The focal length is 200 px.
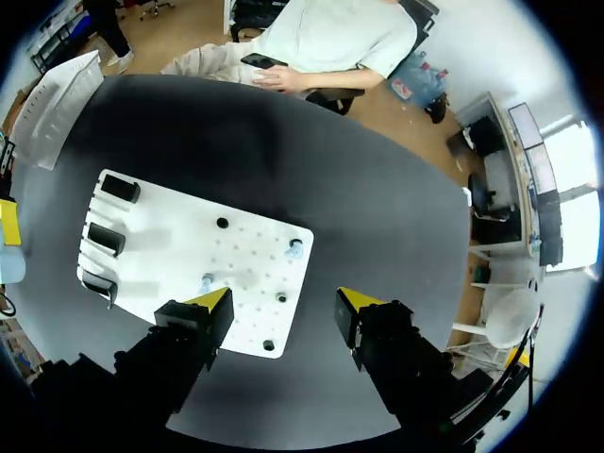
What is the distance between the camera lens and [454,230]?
0.302m

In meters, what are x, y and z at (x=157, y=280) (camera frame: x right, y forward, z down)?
(-0.148, 0.178, 0.067)

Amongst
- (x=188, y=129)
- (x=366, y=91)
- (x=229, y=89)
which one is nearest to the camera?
(x=188, y=129)

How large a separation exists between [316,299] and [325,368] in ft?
0.346

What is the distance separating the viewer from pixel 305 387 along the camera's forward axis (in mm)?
199

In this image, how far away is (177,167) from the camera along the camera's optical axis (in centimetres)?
20.8

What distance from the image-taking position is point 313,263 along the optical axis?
0.745ft

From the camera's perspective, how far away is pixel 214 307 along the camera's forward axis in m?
0.094

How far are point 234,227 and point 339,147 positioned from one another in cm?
17.6

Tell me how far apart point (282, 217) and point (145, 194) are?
167 millimetres

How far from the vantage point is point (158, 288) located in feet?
0.579

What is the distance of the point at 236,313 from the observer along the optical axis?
0.193m

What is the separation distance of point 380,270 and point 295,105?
26.3 centimetres

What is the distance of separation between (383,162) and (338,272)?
0.179 meters

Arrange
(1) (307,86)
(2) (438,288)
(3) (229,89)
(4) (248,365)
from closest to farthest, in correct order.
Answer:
(4) (248,365) → (3) (229,89) → (2) (438,288) → (1) (307,86)

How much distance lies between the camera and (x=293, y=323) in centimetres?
21.1

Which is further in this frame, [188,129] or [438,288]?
[438,288]

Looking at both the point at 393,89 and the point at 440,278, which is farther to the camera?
the point at 393,89

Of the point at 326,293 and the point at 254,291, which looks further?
the point at 326,293

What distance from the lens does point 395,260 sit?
0.255 meters

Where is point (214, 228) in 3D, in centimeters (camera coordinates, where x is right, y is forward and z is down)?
(-8.1, 20.1, 0.9)

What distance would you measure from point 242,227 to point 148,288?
13.3cm

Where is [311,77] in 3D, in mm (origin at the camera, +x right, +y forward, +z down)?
(66, 518, -455)
